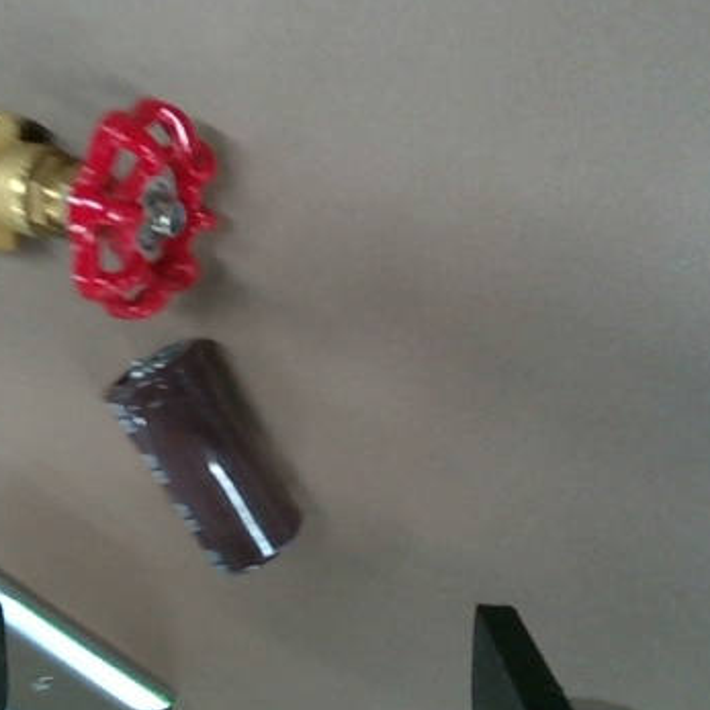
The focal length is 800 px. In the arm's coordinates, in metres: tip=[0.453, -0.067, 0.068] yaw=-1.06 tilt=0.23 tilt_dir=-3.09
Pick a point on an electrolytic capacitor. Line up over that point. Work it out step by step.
Electrolytic capacitor: pixel (209, 457)
Where the gripper would land: (271, 515)
Gap right in the picture: about -0.016 m
Gap up in the picture: about 0.019 m
Picture right, in the arm's axes = (cos(yaw), sin(yaw)) = (cos(-1.06), sin(-1.06)) = (0.489, -0.872)
Picture up, in the arm's axes = (-sin(yaw), cos(yaw)) = (0.872, 0.489)
Move = gap right * picture right + gap up * picture up = -0.016 * (0.489, -0.872) + 0.019 * (0.872, 0.489) = (0.009, 0.023) m
Target = tip + move = (0.453, -0.067) + (0.009, 0.023) = (0.462, -0.044) m
Distance to move = sqrt(0.009^2 + 0.023^2) = 0.025 m
Lined up before the move (within 0.02 m)? 0.025 >= 0.02, so no
